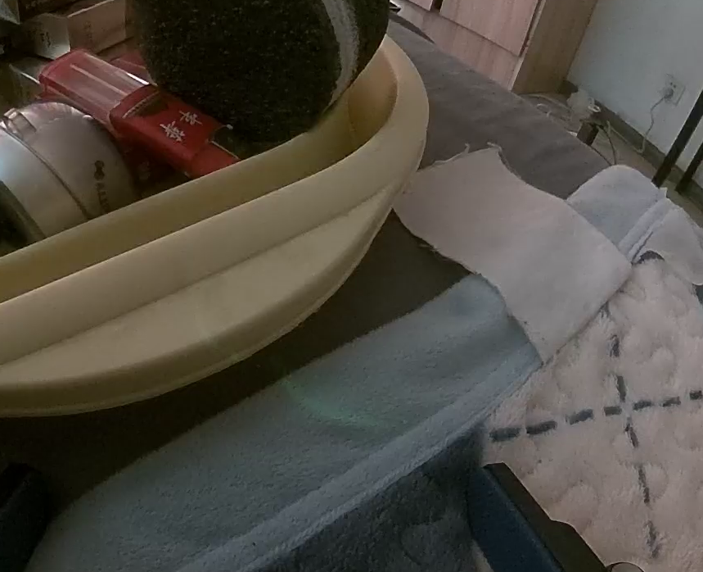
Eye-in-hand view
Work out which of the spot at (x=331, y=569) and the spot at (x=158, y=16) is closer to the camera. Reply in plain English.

Closer: the spot at (x=331, y=569)

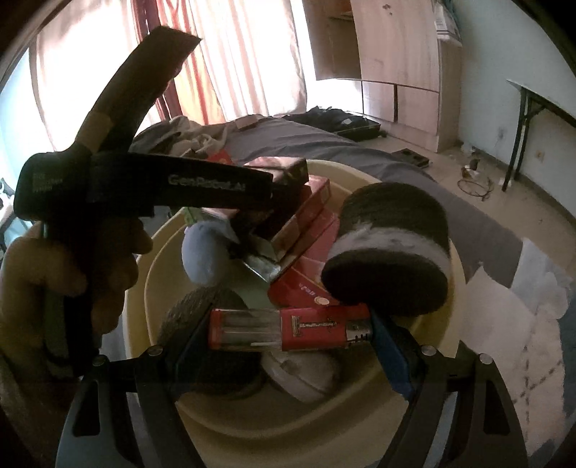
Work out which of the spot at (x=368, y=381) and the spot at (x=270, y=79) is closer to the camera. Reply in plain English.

Closer: the spot at (x=368, y=381)

